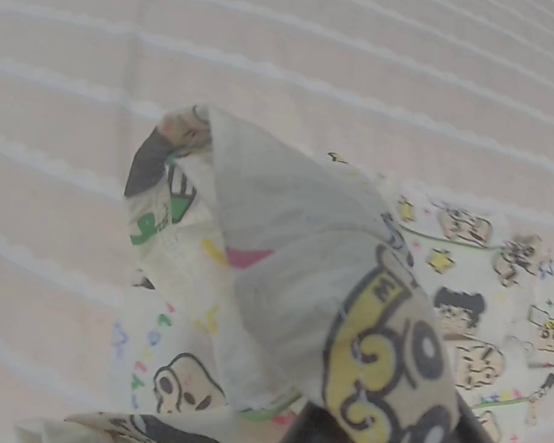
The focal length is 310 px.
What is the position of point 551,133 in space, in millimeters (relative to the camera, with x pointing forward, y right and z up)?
(293, 356, 112)

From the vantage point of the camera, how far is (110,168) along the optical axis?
26.2cm

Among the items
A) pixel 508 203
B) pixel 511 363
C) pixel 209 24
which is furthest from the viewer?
pixel 209 24

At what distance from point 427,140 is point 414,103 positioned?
45mm

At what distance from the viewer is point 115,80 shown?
28.2 cm

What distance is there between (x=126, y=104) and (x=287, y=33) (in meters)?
0.176

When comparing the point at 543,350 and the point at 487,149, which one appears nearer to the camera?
the point at 543,350

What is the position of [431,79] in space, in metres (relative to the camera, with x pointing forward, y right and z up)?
(0.301, 0.169, 0.163)

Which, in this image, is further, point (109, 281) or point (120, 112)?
point (120, 112)

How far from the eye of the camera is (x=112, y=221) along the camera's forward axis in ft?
0.828

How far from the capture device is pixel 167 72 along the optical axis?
0.286m

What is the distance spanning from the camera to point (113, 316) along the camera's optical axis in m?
0.234

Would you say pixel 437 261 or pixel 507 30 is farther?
pixel 507 30

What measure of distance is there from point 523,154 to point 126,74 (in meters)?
0.440

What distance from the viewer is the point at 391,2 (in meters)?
0.329

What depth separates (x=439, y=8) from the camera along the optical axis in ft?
1.100

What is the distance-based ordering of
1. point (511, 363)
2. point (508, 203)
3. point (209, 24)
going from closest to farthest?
point (511, 363) → point (508, 203) → point (209, 24)

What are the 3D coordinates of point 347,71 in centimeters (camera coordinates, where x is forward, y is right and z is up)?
(29.7, 6.6, 15.5)

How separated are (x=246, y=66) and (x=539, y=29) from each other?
51.6 cm

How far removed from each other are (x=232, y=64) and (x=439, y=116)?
223 mm

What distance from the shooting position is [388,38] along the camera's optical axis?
0.312 m

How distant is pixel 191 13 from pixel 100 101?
13.4 cm

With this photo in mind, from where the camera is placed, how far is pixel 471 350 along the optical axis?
0.200 m
